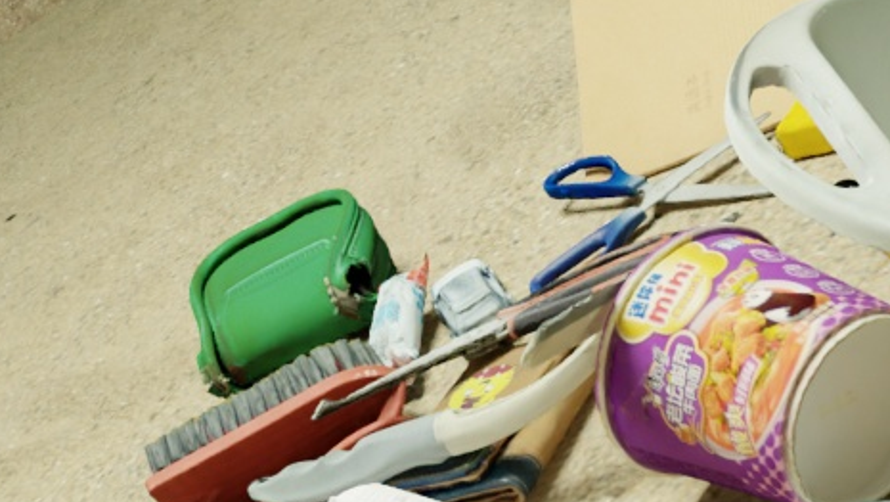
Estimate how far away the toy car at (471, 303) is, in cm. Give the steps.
Edge pixels: (437, 316), (496, 276)
True size across the view ≈ 4.0 cm
Size in pixels = √((496 − 437)² + (316 − 276)²) = 71 px
Focal length ≈ 1760 px
Distance = focal length × true size ÷ size in pixels = 1760 × 4.0 ÷ 71 = 99.2 cm
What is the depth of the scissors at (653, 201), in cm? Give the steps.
Edge pixels: (529, 291), (769, 190)
True size across the view ≈ 14.7 cm
Size in pixels = √((769 − 529)² + (291 − 190)²) = 260 px
Distance = focal length × true size ÷ size in pixels = 1760 × 14.7 ÷ 260 = 99.5 cm
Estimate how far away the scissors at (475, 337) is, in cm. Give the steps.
Edge pixels: (319, 419), (662, 239)
True size across the view ≈ 19.6 cm
Size in pixels = √((662 − 319)² + (419 − 239)²) = 387 px
Distance = focal length × true size ÷ size in pixels = 1760 × 19.6 ÷ 387 = 89.1 cm
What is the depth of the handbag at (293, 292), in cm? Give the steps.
Edge pixels: (196, 356), (396, 265)
True size across the view ≈ 13.6 cm
Size in pixels = √((396 − 196)² + (356 − 265)²) = 220 px
Distance = focal length × true size ÷ size in pixels = 1760 × 13.6 ÷ 220 = 108.8 cm
